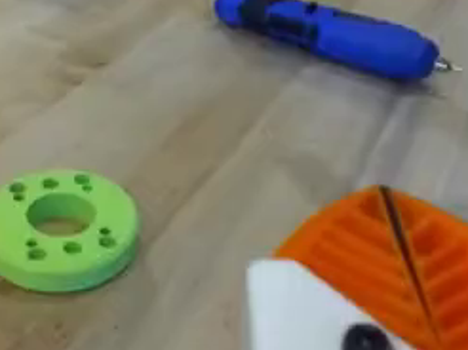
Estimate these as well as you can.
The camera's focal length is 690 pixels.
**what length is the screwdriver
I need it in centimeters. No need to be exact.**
around 21 centimeters

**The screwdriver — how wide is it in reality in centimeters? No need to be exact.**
around 4 centimeters

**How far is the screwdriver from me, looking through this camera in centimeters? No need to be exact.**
around 61 centimeters

